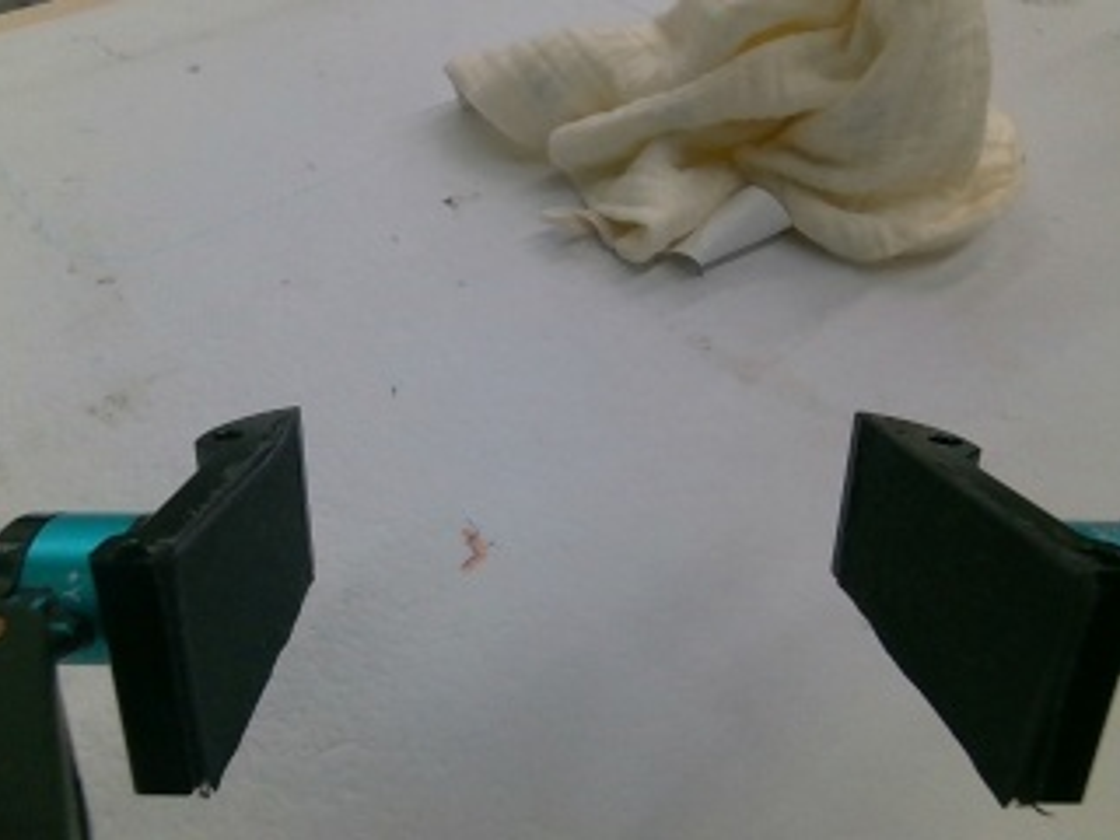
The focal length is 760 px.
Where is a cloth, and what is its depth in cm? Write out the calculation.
Location: (782, 134)
Edge pixels: (498, 131), (1013, 131)
Apparent size = 1013 - 498 = 515 px
True size ≈ 18.1 cm
Distance = focal length × true size / apparent size = 760 × 18.1 / 515 = 26.7 cm
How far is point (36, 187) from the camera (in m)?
0.273
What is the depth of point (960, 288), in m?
0.236
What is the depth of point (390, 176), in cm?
27.6
